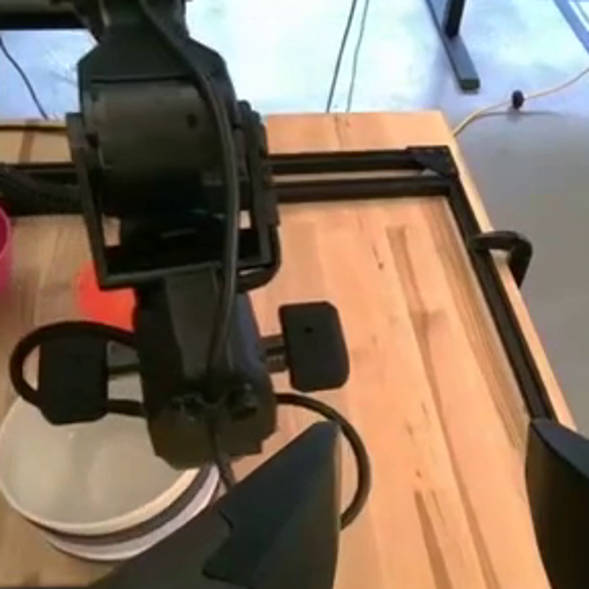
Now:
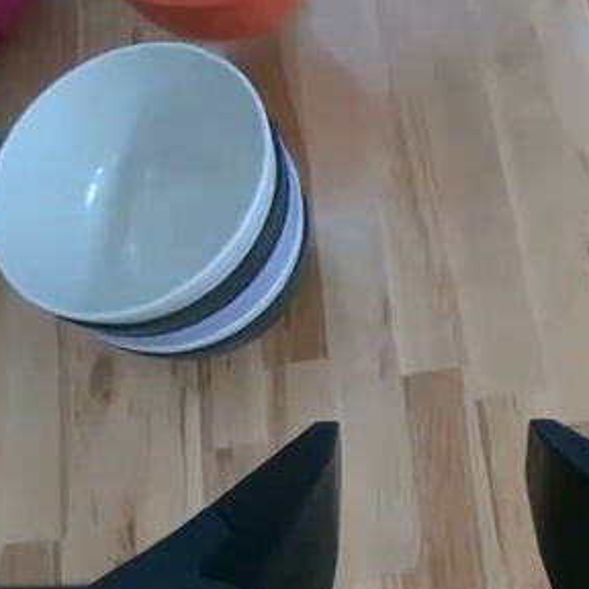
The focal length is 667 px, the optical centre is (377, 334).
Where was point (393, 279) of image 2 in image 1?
hidden
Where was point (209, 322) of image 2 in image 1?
[148, 541]
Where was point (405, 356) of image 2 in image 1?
hidden
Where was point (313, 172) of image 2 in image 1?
hidden
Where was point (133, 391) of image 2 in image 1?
out of view
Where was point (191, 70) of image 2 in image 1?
hidden
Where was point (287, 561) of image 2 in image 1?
on the gripper
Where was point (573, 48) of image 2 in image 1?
[401, 353]
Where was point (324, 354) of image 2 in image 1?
hidden
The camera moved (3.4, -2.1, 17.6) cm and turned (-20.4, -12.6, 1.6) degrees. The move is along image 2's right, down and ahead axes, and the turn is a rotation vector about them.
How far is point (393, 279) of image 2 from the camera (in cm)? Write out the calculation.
Same point in image 1: hidden, so can't triangulate
Estimated depth ≈ 45.1 cm
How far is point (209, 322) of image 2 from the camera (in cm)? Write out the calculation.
Same point in image 1: (148, 541)
Lens distortion: small
With the camera's turn undone = (148, 541) rotated by (20.4, 12.6, -1.6) degrees = (312, 296)
Disparity in x = 312 − 209 = 103 px
Pixels from centre = 312 − 377 = -65 px
Depth = (focal length × move right − pixels from centre × move ahead) ÷ disparity = (667 × 3.4 − (-65) × 17.6) ÷ 103 = (2267.8 − (-1144)) ÷ 103 = 3411.8 ÷ 103 = 33.1 cm
